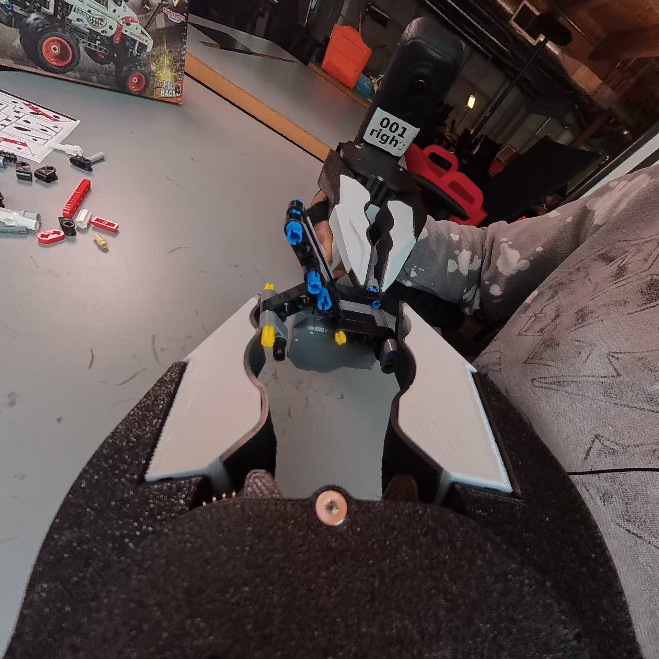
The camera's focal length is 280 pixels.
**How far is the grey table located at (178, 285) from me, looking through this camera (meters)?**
0.228m

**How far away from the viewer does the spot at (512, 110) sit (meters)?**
4.673m

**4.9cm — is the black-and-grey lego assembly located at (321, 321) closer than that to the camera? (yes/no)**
No

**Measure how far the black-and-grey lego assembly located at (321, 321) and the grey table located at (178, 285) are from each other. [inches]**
6.4in

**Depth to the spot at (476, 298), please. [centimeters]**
41.6cm

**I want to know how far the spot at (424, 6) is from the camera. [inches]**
167.5in

